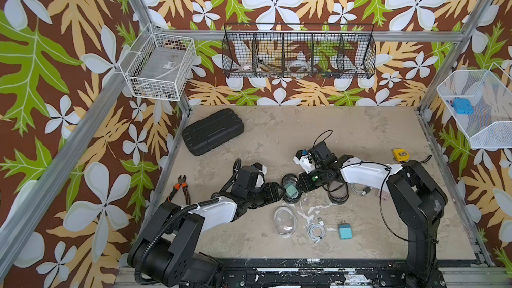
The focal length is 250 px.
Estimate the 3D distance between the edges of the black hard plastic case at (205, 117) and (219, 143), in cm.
14.4
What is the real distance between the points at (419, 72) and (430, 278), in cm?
83.0
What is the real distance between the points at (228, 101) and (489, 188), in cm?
112.6
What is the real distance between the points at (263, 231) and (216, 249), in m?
0.163
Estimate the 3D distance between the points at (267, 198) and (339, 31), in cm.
67.6
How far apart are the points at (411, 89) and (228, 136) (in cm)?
88.8
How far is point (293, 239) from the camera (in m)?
0.844
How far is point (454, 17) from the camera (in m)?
0.920
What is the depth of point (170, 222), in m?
0.500
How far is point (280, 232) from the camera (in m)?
0.851
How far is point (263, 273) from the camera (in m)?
0.782
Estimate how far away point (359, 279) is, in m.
0.771
